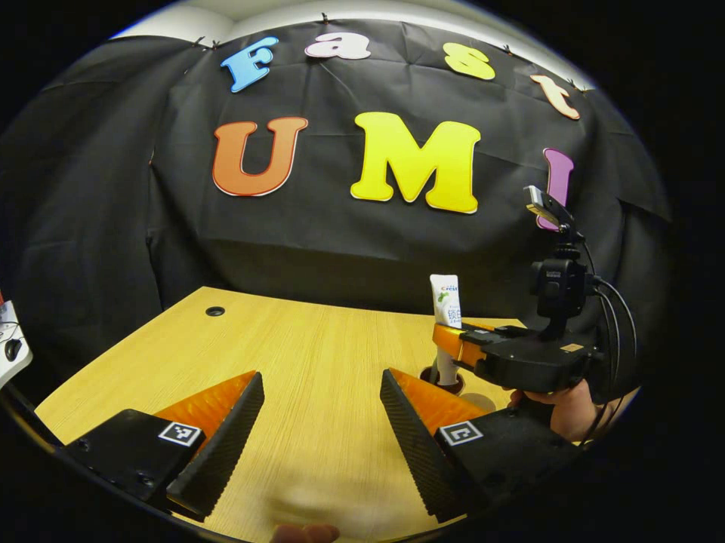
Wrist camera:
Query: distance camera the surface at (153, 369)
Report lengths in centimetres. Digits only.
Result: 24.7
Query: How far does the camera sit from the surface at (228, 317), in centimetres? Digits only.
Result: 46.5
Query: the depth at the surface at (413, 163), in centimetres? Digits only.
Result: 53.2
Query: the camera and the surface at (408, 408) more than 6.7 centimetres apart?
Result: yes
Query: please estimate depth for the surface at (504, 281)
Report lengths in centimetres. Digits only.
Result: 63.4
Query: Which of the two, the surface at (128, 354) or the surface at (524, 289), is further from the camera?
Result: surface at (524, 289)
